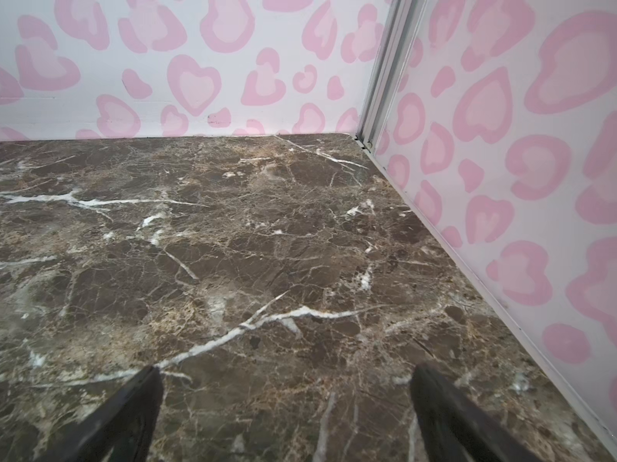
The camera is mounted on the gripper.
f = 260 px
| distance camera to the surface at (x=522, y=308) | 299 millimeters. |
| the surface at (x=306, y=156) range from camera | 378 millimeters. |
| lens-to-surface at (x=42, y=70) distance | 297 millimeters. |
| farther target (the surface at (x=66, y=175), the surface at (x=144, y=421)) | The surface at (x=66, y=175). |
